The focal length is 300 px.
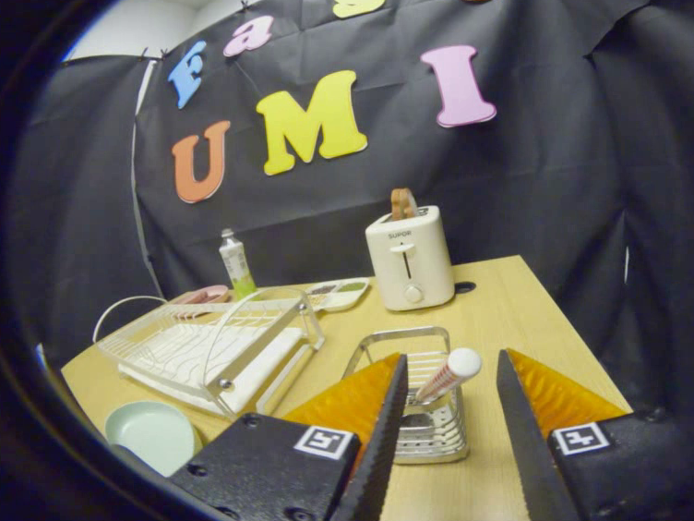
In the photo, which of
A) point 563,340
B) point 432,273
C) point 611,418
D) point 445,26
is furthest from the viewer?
point 445,26

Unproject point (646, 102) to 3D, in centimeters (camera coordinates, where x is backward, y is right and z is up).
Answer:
(-29.2, 59.9, 40.1)

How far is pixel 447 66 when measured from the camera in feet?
2.09

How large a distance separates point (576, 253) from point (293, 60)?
114.4cm

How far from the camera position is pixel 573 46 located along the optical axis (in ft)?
1.48

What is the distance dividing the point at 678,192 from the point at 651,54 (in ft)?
1.20

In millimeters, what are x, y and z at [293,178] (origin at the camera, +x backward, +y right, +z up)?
(-858, -173, 270)

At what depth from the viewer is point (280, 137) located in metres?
0.84

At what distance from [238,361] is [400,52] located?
937 mm

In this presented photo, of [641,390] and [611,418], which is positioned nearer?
[611,418]

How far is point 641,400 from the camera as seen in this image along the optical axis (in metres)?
0.45

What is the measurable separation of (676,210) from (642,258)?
22.3 cm

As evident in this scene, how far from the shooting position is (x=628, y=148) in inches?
17.01

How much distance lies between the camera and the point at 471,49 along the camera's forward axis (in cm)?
59.5

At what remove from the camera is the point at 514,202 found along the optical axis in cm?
68.0

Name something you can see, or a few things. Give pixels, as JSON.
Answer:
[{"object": "plate", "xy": [153, 435]}, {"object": "basket", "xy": [425, 418]}, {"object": "spoon", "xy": [448, 373]}]

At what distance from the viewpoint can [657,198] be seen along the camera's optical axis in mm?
369

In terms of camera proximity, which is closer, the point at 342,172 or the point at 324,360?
the point at 324,360
